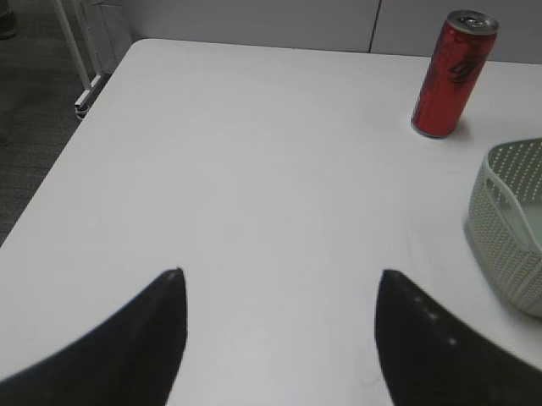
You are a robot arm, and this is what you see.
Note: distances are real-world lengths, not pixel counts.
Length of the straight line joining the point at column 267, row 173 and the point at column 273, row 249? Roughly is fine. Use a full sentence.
Measured point to point, the point at column 267, row 173 and the point at column 273, row 249 are 0.11 m apart.
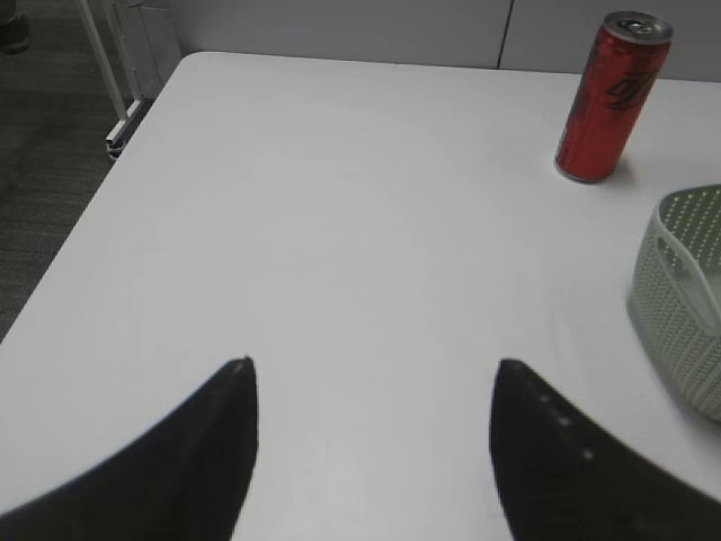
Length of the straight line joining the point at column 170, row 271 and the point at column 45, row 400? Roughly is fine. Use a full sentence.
Measured point to point, the point at column 170, row 271 and the point at column 45, row 400 are 0.13 m apart.
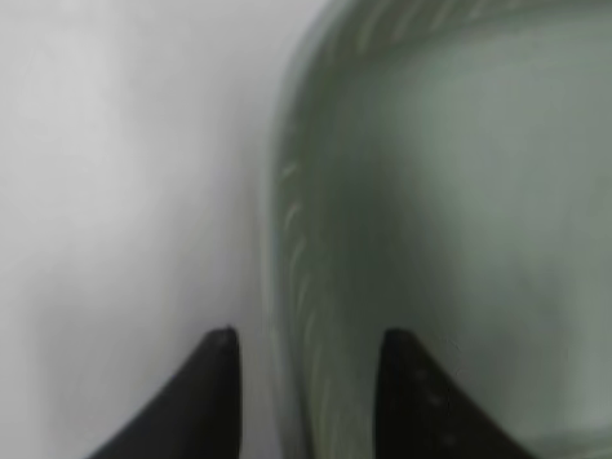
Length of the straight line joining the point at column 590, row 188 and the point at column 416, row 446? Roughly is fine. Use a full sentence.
Measured point to point, the point at column 590, row 188 and the point at column 416, row 446 are 0.11 m apart.
